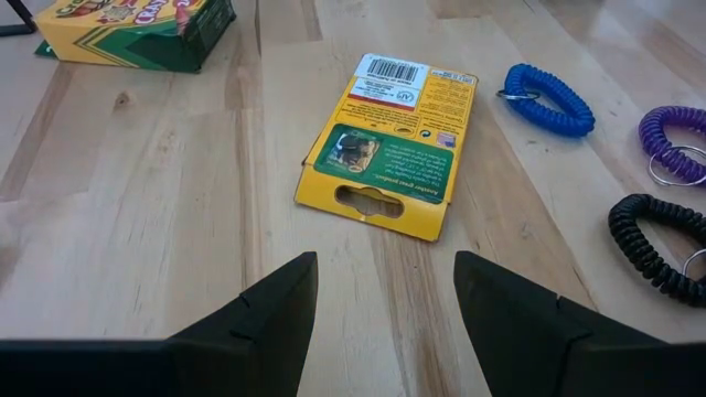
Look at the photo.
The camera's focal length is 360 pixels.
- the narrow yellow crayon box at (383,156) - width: 6.9 centimetres.
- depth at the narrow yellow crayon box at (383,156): 17.3 centimetres.
